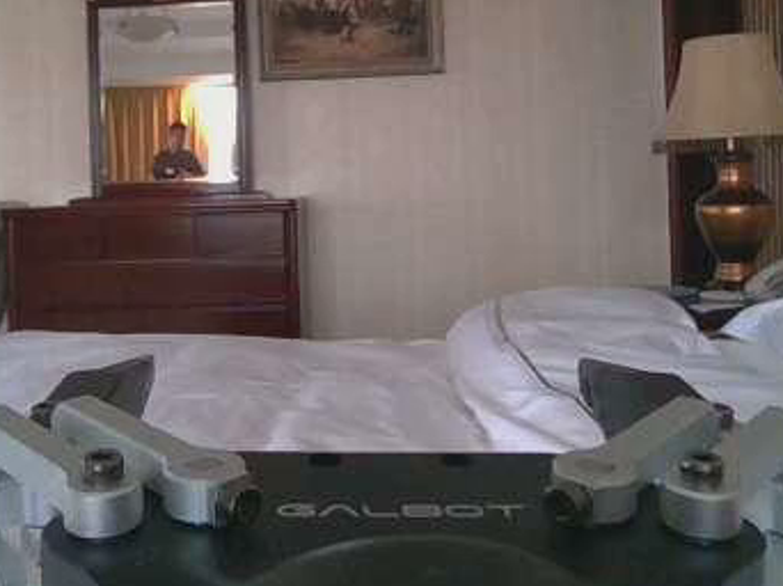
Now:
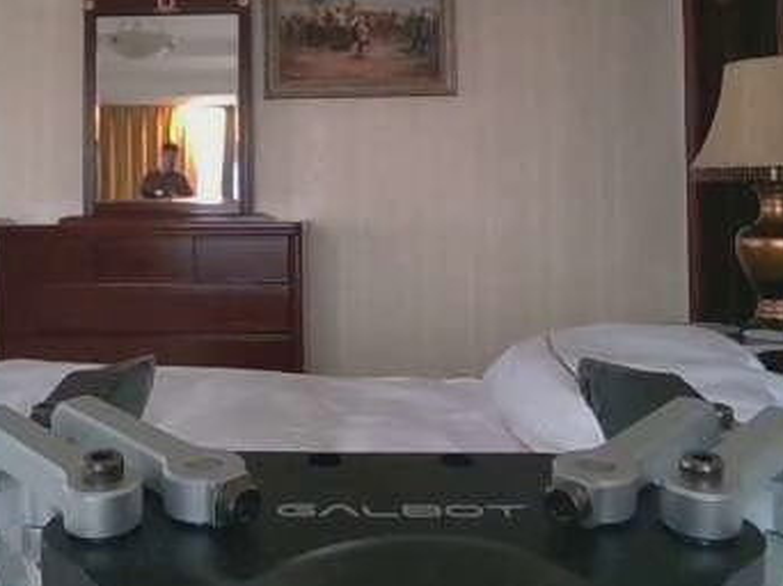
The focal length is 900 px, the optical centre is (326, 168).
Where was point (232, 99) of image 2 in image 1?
[233, 81]
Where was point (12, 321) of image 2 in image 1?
[28, 297]
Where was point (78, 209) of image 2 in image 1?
[87, 191]
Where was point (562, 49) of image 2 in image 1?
[545, 26]
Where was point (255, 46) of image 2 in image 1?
[250, 31]
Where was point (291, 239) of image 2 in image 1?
[287, 215]
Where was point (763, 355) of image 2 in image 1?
[708, 314]
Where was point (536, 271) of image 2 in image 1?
[524, 240]
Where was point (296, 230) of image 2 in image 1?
[291, 206]
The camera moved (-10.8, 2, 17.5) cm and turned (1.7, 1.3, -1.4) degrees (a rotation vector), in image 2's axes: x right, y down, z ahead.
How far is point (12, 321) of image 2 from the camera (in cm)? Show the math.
In image 1: (28, 297)
Lens distortion: small
Without the rotation = (28, 297) rotated by (-1.7, -1.3, 1.4) degrees = (0, 318)
Shift in x = 0 - 12 = -12 px
Pixels from centre = 0 - 326 = -326 px
Depth = (focal length * move right - pixels from centre * move ahead) / shift = (900 * (-10.8) - (-326) * 17.5) / (-12) = (-9720 - (-5705)) / (-12) = -4015 / (-12) = 334.6 cm
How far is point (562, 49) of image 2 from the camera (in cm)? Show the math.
In image 1: (545, 26)
Lens distortion: small
Without the rotation = (545, 26) rotated by (-1.7, -1.3, 1.4) degrees = (526, 59)
Shift in x = 526 - 562 = -36 px
Pixels from centre = 526 - 326 = 200 px
Depth = (focal length * move right - pixels from centre * move ahead) / shift = (900 * (-10.8) - 200 * 17.5) / (-36) = (-9720 - 3500) / (-36) = -13220 / (-36) = 367.2 cm
